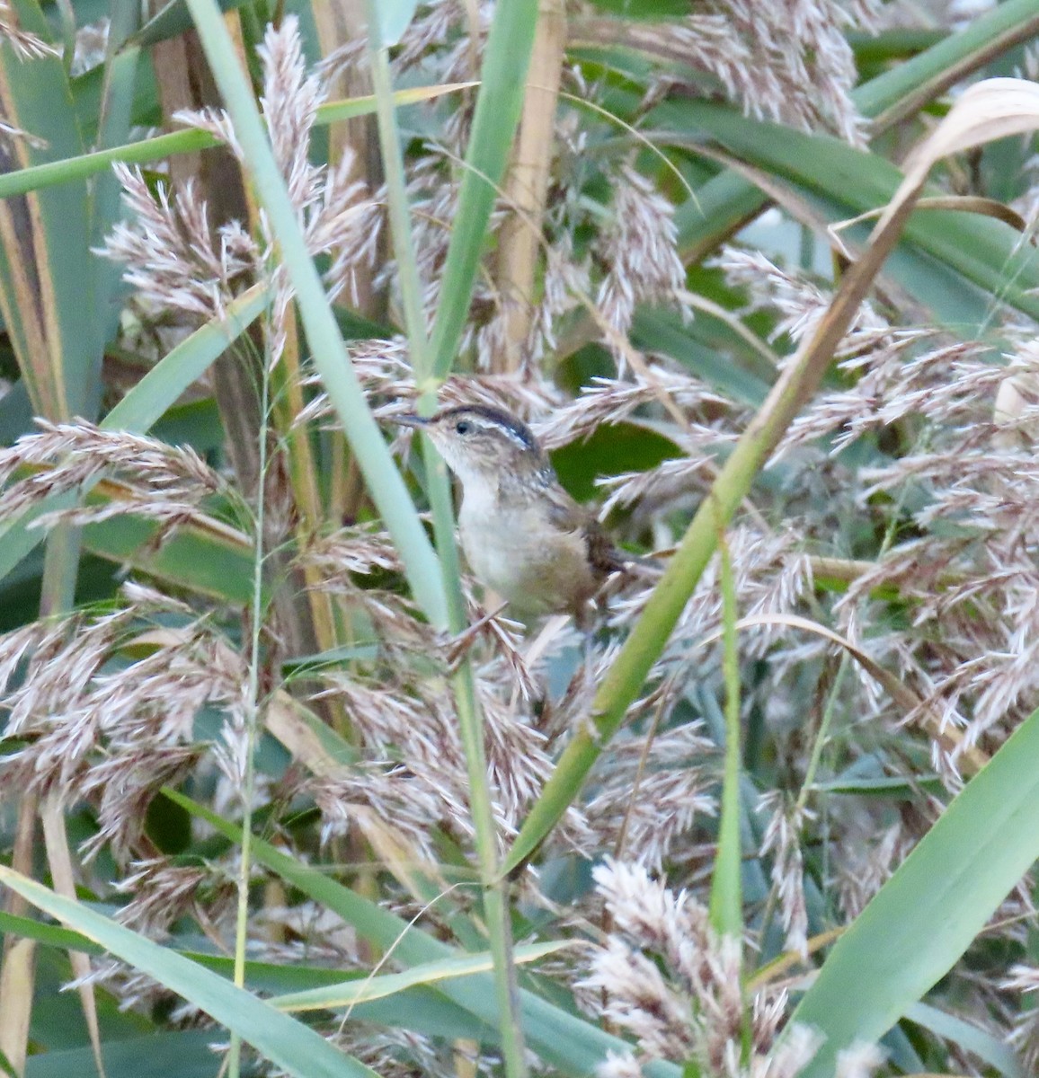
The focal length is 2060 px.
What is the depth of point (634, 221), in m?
0.618
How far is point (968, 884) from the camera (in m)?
0.447
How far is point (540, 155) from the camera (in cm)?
63.6
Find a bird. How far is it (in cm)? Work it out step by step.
Pixel: (519, 514)
Endpoints: (450, 409), (586, 624)
Apparent size = √((586 − 450)² + (624 − 409)²) = 254 px
True size ≈ 8.0 cm
Depth = focal length × true size / apparent size = 2060 × 8.0 / 254 = 64.9 cm
